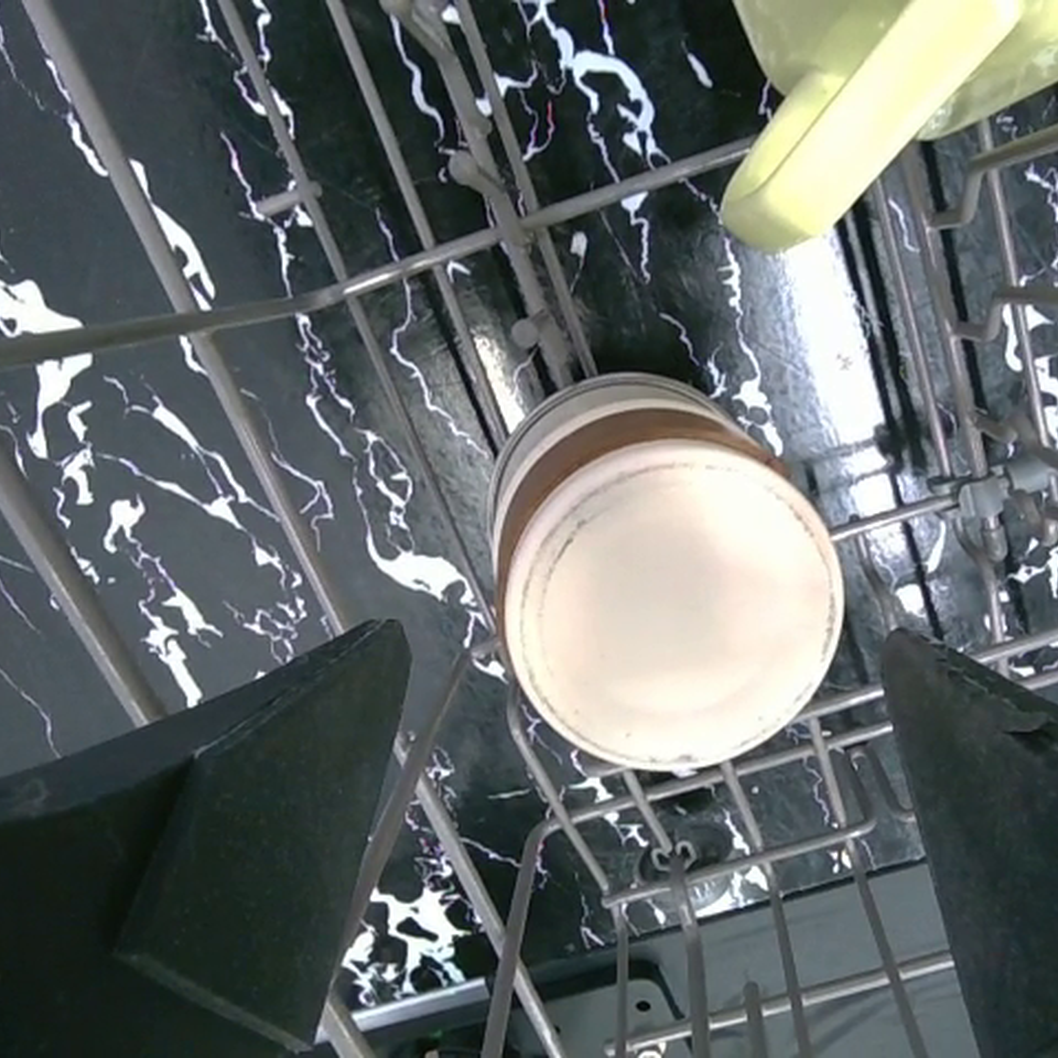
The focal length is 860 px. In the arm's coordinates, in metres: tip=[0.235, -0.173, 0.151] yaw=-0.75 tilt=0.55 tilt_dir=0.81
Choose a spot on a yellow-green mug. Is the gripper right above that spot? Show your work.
Yellow-green mug: pixel (876, 76)
Going straight down, the gripper lands at: (645, 628)
Error right in the picture ≈ 0.037 m
Error up in the picture ≈ 0.093 m
Picture right, in the arm's axes = (cos(yaw), sin(yaw)) = (cos(-0.75), sin(-0.75)) = (0.732, -0.682)
Picture up, in the arm's axes = (-sin(yaw), cos(yaw)) = (0.682, 0.732)
Move = error right × picture right + error up × picture up = 0.037 × (0.732, -0.682) + 0.093 × (0.682, 0.732) = (0.091, 0.043) m
New position = tip + move = (0.235, -0.173) + (0.091, 0.043) = (0.326, -0.130) m
Length of the move = √(0.091² + 0.043²) = 0.101 m
Lined up (within 0.02 m)? 0.101 ≥ 0.02, so no
